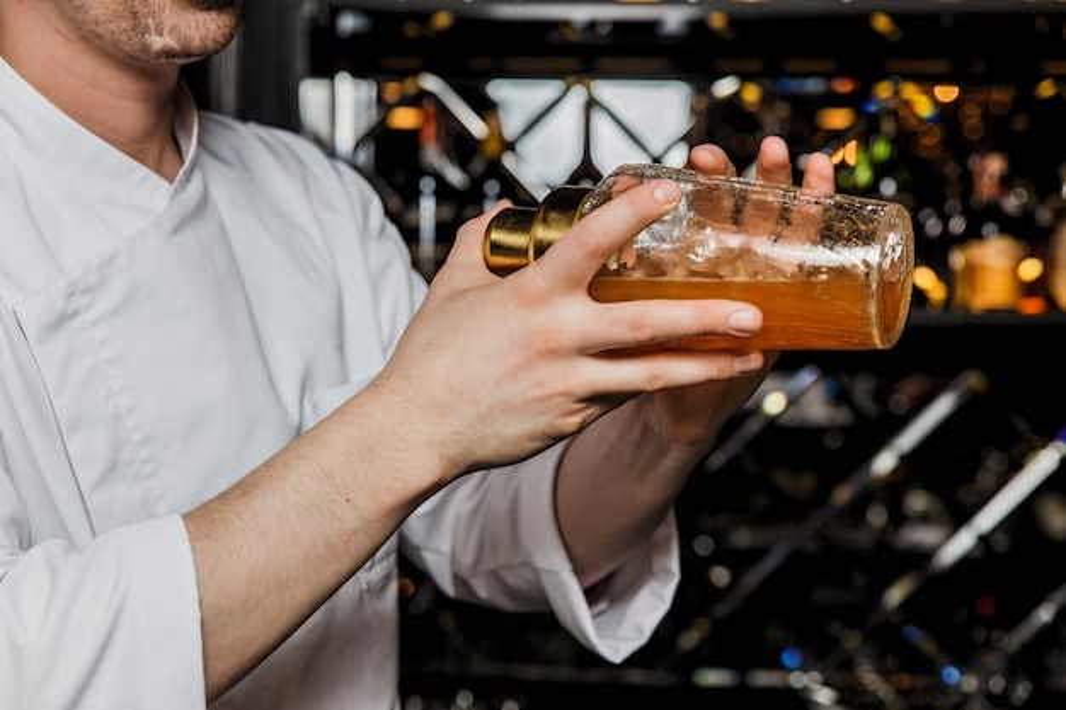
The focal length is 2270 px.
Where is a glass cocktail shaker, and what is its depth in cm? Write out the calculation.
Location: (743, 256)
Edge pixels: (494, 218), (910, 280)
Size in the image = √((910 − 494)² + (280 − 218)²) = 421 px
True size ≈ 21.7 cm
Depth = focal length × true size ÷ size in the image = 2270 × 21.7 ÷ 421 = 117.0 cm
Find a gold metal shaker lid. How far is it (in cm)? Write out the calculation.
Location: (532, 229)
Edge pixels: (486, 261), (591, 188)
Size in the image = √((591 − 486)² + (261 − 188)²) = 128 px
True size ≈ 6.9 cm
Depth = focal length × true size ÷ size in the image = 2270 × 6.9 ÷ 128 = 122.4 cm
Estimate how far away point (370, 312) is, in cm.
174.1
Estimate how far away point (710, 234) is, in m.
1.172
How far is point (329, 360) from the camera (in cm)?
168.6
